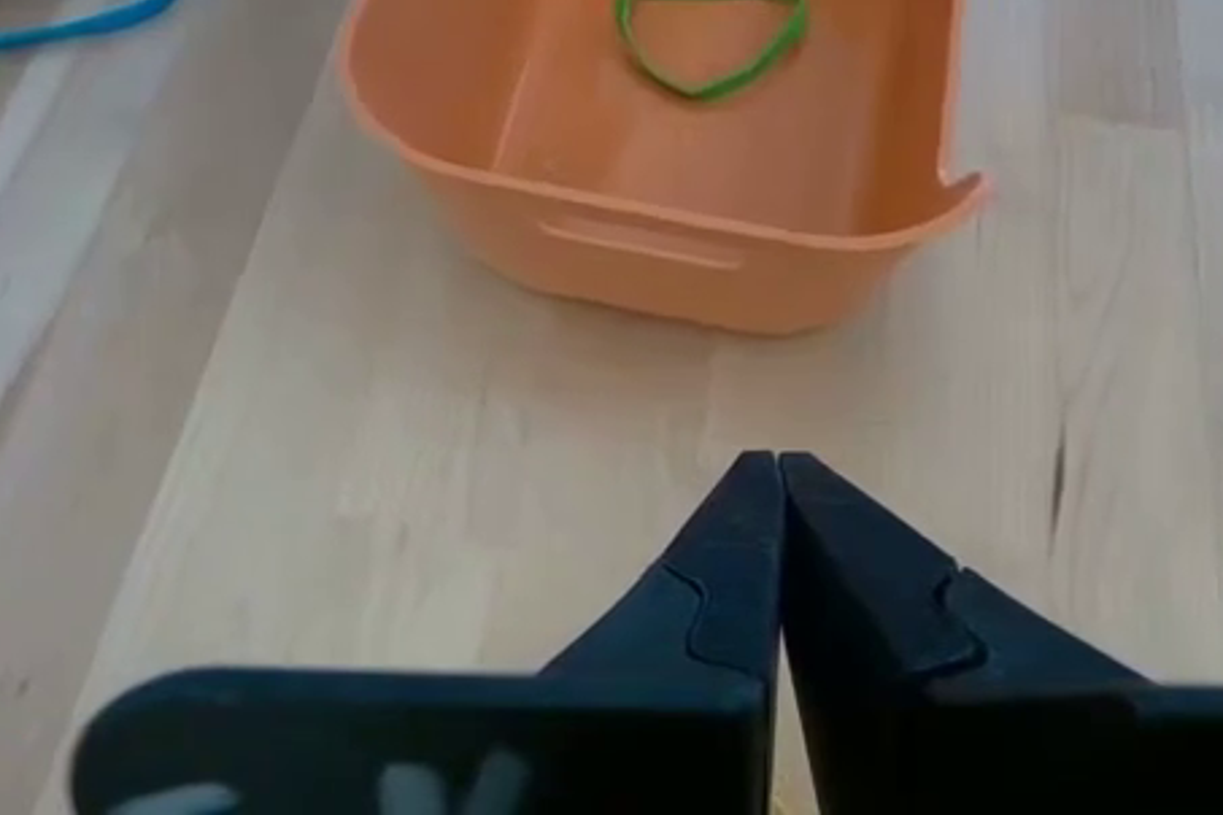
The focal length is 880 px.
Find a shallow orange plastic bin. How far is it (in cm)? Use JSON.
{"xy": [816, 182], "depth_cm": 26.6}
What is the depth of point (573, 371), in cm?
24.4
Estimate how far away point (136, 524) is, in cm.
22.5
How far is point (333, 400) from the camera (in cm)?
23.9
